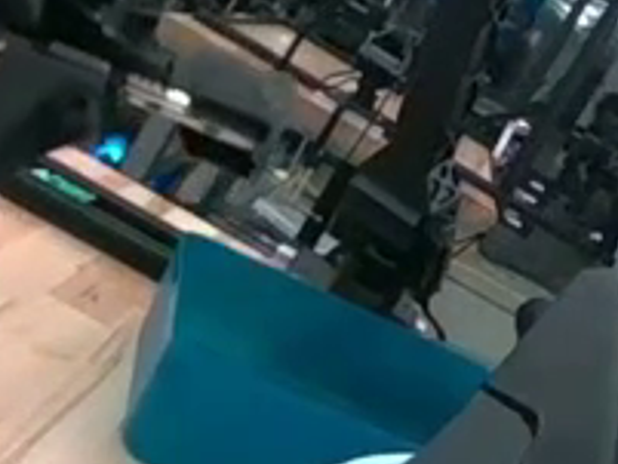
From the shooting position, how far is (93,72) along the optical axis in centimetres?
32.8

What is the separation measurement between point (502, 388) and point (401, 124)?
67.3cm

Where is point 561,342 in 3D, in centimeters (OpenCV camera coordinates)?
(2.1, 0.9, 8.3)

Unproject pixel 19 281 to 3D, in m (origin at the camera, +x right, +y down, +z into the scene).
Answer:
(-0.172, 0.028, 0.681)

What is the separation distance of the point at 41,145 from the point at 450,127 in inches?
16.92

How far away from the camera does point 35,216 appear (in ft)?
2.58

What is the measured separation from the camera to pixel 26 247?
2.391ft

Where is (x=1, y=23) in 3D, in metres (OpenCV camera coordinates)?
(-0.091, -0.064, 0.328)

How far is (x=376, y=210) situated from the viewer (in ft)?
2.50

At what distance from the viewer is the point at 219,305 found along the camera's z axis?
0.72 meters

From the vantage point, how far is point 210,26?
2.24 metres

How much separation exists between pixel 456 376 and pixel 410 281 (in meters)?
0.08

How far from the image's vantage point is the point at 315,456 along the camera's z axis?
556 mm

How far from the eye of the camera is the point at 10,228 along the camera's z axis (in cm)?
74.1

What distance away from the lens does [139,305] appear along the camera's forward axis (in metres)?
0.73

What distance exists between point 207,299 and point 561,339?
643 millimetres
